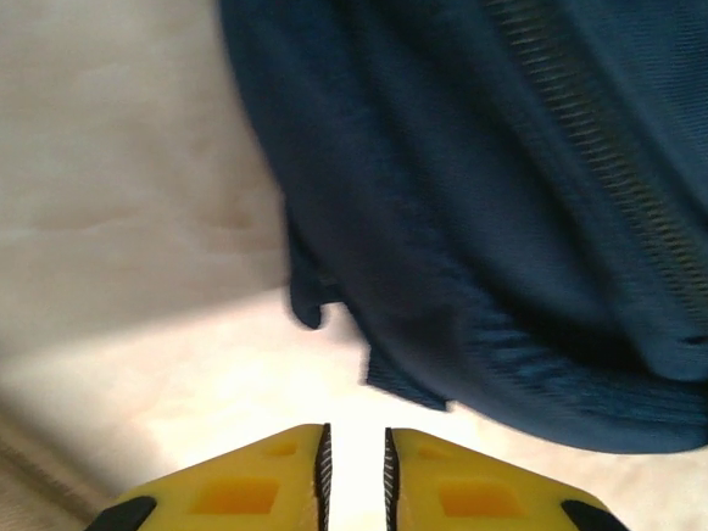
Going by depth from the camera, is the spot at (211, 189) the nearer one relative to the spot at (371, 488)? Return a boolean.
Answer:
true
